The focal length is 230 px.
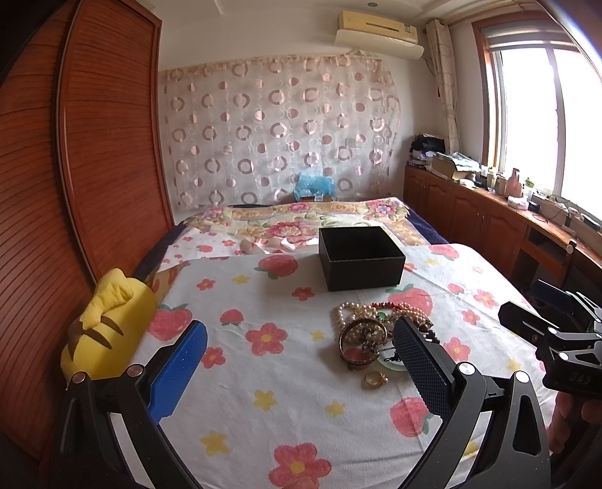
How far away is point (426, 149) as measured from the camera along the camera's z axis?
5.943 ft

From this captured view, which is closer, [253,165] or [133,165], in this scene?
[133,165]

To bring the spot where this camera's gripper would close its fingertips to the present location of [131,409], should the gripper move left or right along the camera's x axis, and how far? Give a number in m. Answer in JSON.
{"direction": "left", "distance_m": 0.049}

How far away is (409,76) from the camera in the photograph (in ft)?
5.36

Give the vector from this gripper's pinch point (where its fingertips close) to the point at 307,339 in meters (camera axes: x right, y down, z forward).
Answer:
(0.010, 0.072, 0.154)

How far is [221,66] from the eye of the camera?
1.49 metres

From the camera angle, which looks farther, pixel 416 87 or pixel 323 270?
pixel 416 87

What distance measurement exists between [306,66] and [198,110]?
1.07 metres

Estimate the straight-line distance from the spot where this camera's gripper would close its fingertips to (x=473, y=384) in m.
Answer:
0.10

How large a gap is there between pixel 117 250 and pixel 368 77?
2353 mm

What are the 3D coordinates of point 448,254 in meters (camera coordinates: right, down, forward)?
(0.339, -0.002, 0.453)

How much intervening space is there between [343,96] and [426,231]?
58.18 inches

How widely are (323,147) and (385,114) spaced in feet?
2.34

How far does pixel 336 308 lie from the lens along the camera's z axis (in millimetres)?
333

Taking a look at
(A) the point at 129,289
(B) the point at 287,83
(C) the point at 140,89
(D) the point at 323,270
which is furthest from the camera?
(B) the point at 287,83

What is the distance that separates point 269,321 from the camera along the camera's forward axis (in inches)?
12.37

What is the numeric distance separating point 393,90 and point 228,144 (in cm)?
169.5

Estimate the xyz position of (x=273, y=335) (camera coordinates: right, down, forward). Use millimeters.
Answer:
(-35, 105, 291)

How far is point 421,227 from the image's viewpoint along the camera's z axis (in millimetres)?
1222

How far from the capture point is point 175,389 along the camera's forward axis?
6.9cm

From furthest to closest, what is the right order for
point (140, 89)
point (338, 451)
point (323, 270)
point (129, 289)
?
1. point (140, 89)
2. point (129, 289)
3. point (323, 270)
4. point (338, 451)

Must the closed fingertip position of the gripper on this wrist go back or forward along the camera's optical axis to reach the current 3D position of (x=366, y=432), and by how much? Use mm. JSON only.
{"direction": "forward", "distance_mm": 39}

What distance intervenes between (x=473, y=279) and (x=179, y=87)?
2.47 metres

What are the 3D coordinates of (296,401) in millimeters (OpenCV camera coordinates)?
(-4, 152, 207)

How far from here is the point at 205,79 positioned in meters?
1.53

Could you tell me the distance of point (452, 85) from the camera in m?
1.38

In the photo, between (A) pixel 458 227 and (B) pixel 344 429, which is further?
(A) pixel 458 227
